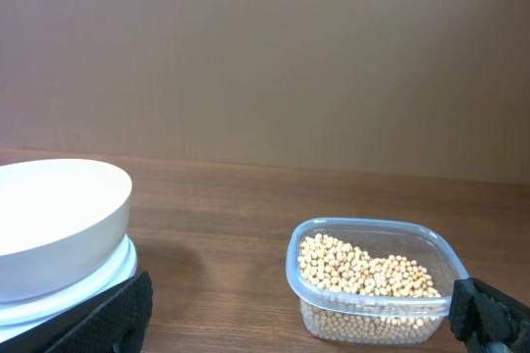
Is the target, the white bowl @ <62, 196>, left or right of where the fingers are?
Answer: left
How much farther forward along the tool axis is the white bowl @ <62, 196> than the fingertips, in m? Leave out the unit.
Answer: 0.234
